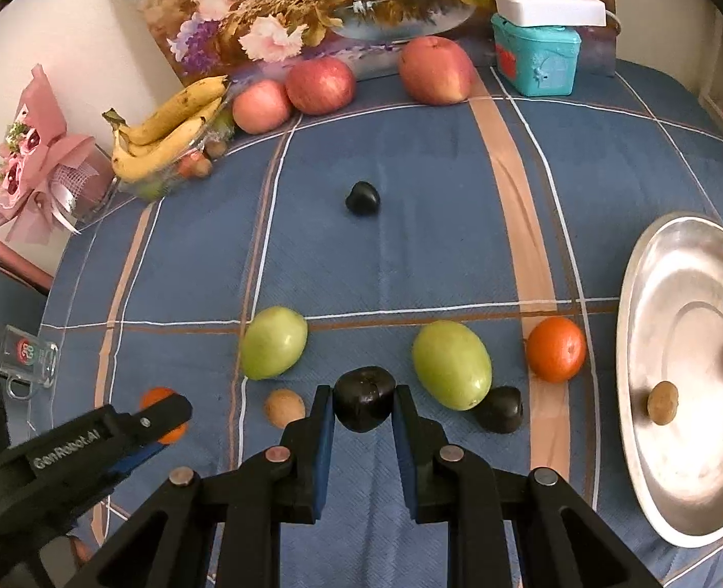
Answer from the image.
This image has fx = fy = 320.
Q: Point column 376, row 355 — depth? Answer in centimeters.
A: 19.5
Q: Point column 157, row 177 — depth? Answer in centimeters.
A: 32.7
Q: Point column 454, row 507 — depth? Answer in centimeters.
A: 5.9
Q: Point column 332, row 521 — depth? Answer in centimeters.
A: 15.9
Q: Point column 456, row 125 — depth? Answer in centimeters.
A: 25.1
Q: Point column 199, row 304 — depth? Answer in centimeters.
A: 25.7
